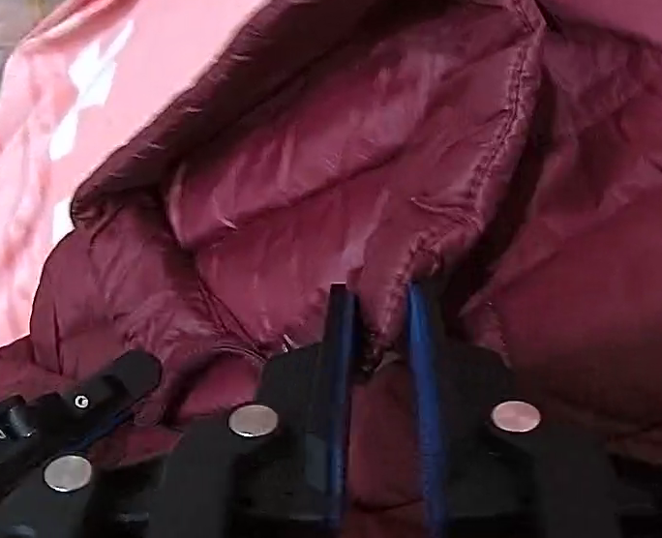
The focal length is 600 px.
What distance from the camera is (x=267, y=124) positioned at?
216mm

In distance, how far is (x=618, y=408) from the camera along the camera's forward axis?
4.39 inches

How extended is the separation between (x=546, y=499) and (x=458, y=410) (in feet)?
0.08

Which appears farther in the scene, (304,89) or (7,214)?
(7,214)

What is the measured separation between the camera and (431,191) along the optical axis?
0.14 metres

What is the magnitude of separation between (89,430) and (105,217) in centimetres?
10.9

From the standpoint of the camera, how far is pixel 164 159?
243mm

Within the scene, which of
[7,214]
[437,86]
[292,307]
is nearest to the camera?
[437,86]

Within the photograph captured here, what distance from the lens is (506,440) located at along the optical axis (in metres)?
0.08

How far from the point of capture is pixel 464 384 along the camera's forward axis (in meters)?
0.10

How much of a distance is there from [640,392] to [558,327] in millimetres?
23

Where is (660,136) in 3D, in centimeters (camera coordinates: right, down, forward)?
(7.0, -2.6, 11.2)

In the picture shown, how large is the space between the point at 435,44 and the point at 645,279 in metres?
0.09

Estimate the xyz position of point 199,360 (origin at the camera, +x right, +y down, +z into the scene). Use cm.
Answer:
(-5.0, 3.6, 22.6)

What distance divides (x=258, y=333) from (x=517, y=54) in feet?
0.43

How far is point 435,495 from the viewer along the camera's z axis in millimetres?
78

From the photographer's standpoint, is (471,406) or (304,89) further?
(304,89)

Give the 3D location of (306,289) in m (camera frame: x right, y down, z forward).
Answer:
(-0.008, 0.007, 0.196)

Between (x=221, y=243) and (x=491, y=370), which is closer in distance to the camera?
(x=491, y=370)

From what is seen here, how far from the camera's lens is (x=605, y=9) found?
0.387 feet

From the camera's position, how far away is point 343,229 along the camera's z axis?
0.19 m

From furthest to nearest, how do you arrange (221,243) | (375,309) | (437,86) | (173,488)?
1. (221,243)
2. (437,86)
3. (375,309)
4. (173,488)

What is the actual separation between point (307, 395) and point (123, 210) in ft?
0.65
